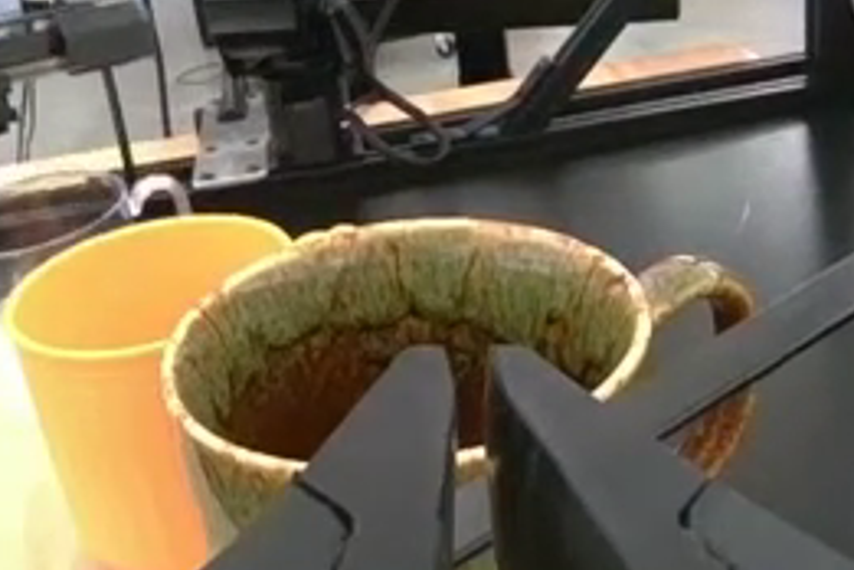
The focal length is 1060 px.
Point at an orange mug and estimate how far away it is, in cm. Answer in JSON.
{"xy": [96, 306], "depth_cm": 33.8}
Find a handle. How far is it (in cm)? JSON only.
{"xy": [685, 283], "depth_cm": 25.0}
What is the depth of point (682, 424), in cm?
14.7
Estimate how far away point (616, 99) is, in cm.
75.3
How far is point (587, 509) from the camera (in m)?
0.072
